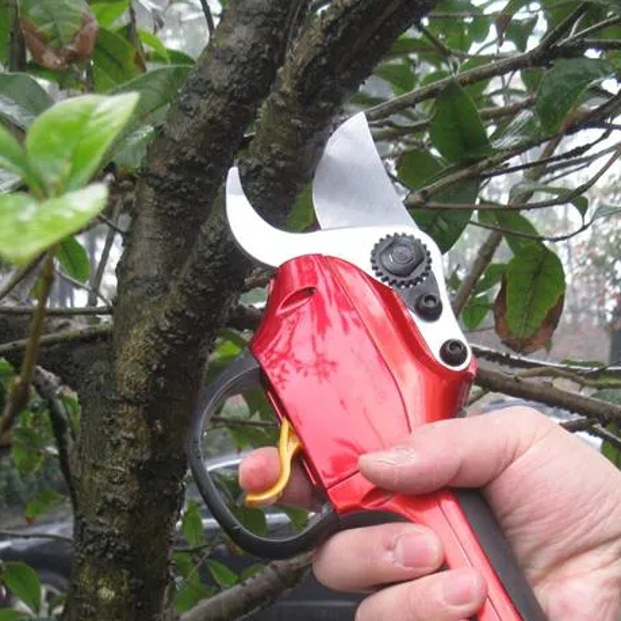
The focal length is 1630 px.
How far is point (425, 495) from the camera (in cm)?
61.1
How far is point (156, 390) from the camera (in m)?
0.61
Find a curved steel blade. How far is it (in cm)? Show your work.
Location: (356, 183)
Edges: (337, 129), (371, 225)
Size in pixels = √((371 − 337)² + (225 − 129)²) = 102 px
Physical size ≈ 4.0 cm
Depth = focal length × physical size ÷ size in pixels = 1630 × 4.0 ÷ 102 = 63.9 cm
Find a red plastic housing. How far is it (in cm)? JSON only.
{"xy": [374, 406], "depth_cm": 61.4}
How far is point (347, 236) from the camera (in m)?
0.62
